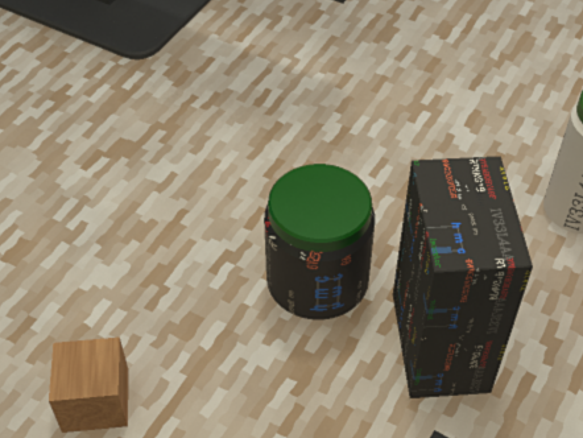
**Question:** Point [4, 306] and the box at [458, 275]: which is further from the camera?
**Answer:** point [4, 306]

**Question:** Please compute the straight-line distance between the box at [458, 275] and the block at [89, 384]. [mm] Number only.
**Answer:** 271

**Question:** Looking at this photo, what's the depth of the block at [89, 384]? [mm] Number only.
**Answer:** 648

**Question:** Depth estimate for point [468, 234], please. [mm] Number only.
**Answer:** 586

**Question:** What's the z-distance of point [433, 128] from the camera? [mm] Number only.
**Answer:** 878

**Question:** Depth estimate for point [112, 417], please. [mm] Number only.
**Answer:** 667

